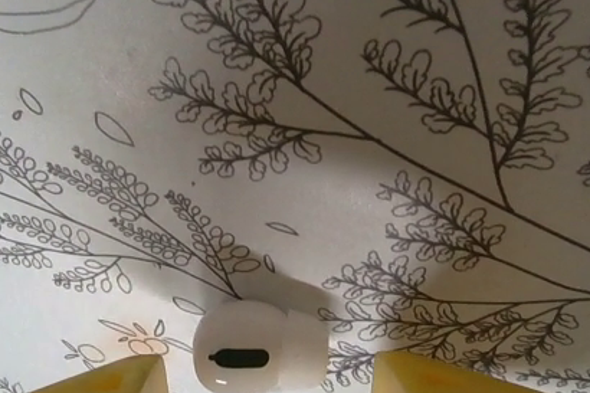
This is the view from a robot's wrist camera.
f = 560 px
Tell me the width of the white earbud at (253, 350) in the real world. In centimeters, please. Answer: Around 2.0 cm, I'd say.
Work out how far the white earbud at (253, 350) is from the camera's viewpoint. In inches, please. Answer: The white earbud at (253, 350) sits about 3.4 in away.
